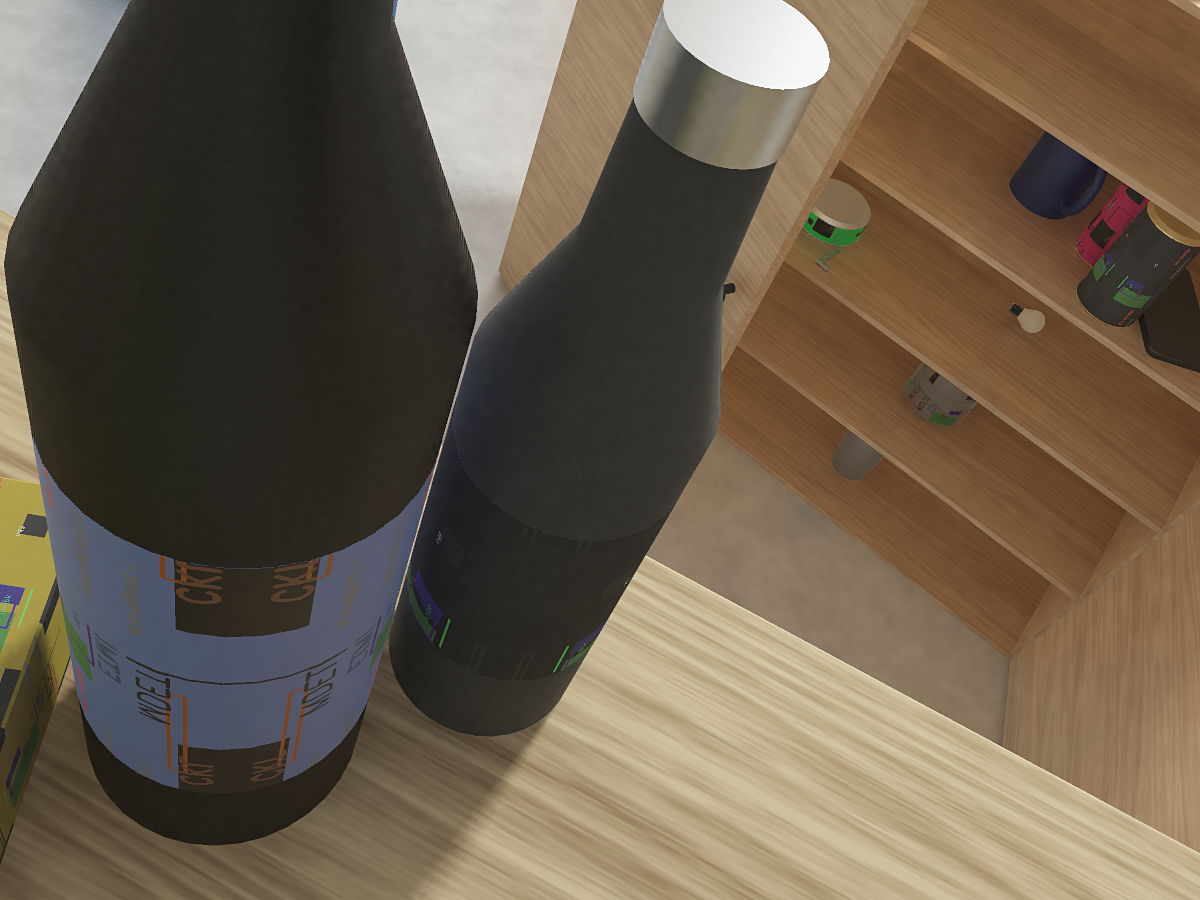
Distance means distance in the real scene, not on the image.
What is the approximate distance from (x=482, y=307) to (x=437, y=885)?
1.289 m

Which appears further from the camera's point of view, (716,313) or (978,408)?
(978,408)

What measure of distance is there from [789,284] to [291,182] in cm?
141.7

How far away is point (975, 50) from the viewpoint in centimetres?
110.9

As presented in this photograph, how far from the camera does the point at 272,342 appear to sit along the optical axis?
16.6cm

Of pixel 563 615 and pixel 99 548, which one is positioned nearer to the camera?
pixel 99 548

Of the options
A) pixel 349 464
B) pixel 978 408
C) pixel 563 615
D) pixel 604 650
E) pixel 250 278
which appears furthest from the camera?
pixel 978 408

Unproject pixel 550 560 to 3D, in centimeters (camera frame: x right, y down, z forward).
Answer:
(-1.2, 2.6, 27.4)

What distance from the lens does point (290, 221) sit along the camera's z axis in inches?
6.21

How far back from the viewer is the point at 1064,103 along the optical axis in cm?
109.6

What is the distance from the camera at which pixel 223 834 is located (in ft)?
1.016

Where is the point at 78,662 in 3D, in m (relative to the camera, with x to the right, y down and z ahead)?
(-0.117, 0.048, 0.261)

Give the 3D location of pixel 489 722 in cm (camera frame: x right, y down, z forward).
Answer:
(-3.3, 8.2, 34.7)

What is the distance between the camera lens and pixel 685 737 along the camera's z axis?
37.4 cm

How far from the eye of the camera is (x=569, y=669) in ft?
1.102

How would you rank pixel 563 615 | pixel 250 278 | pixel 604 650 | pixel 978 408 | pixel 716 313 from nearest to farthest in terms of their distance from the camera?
pixel 250 278 → pixel 716 313 → pixel 563 615 → pixel 604 650 → pixel 978 408

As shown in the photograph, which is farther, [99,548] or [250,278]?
[99,548]

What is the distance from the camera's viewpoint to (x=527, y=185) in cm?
148.6

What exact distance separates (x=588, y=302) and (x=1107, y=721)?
112.3cm

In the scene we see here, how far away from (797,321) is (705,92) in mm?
1327

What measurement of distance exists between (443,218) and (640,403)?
0.231ft

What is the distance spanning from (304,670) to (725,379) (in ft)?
4.562

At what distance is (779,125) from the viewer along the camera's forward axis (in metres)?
0.196
